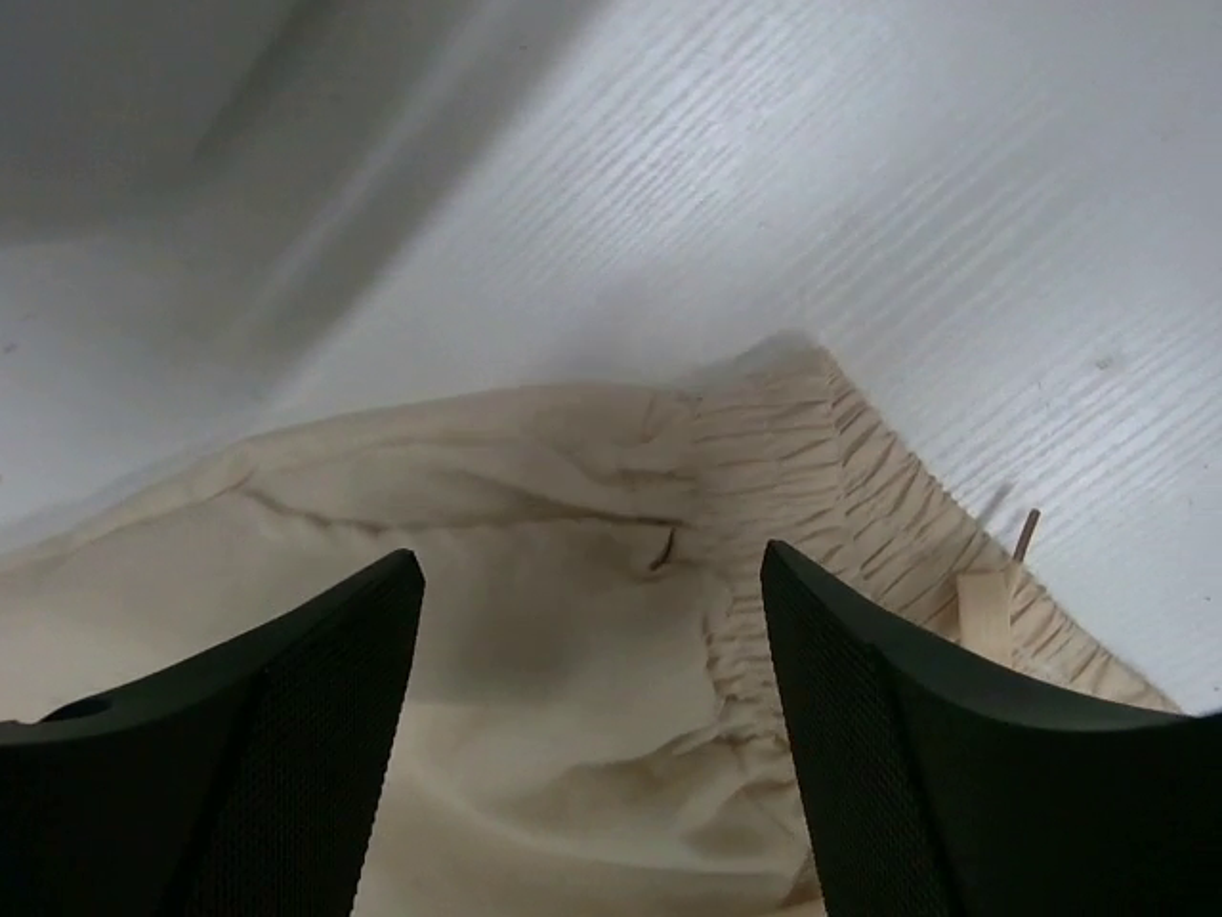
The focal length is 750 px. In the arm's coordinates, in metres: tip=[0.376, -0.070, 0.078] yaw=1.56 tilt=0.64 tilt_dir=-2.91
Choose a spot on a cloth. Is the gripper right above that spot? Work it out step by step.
Cloth: at (592, 765)
Spot straight below the gripper: (622, 504)
Gap right in the image ≈ -0.009 m
Gap up in the image ≈ -0.074 m
Image right, in the arm's axes = (cos(yaw), sin(yaw)) = (cos(1.56), sin(1.56)) = (0.011, 1.000)
Image up, in the arm's axes = (-sin(yaw), cos(yaw)) = (-1.000, 0.011)
Move = gap right × image right + gap up × image up = -0.009 × (0.011, 1.000) + (-0.074) × (-1.000, 0.011) = (0.074, -0.010) m
New position = tip + move = (0.376, -0.070) + (0.074, -0.010) = (0.450, -0.080) m
Length of the move = √(0.074² + (-0.010)²) = 0.075 m
Lined up (within 0.02 m)? 0.075 ≥ 0.02, so no
